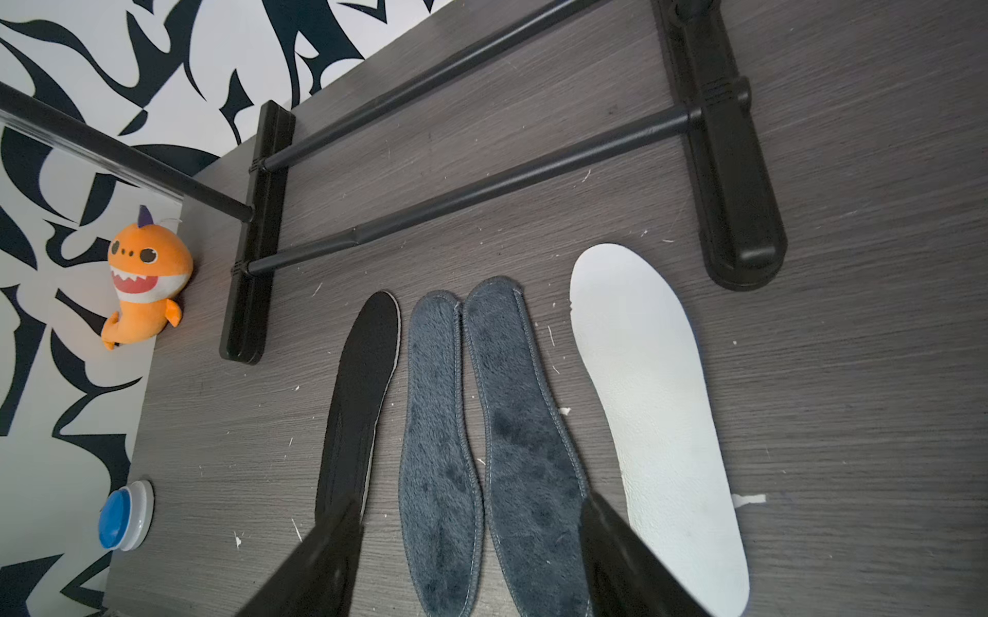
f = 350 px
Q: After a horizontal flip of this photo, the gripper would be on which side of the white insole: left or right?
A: right
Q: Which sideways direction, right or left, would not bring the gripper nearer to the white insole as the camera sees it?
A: left
